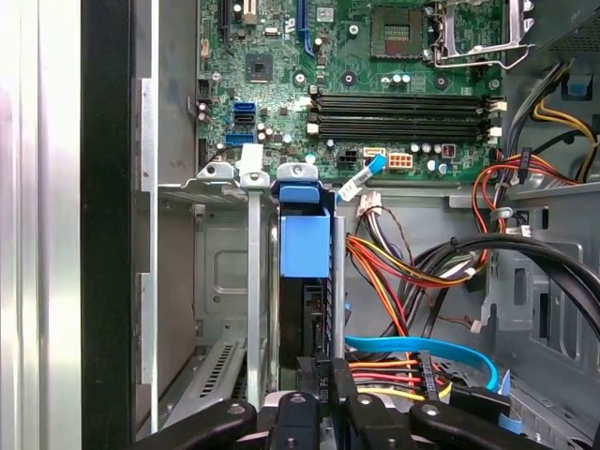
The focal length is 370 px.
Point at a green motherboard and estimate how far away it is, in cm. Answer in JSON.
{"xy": [354, 47], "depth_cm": 29.7}
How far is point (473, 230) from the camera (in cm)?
31.5
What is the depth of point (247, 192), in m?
0.163
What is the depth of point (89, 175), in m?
0.138
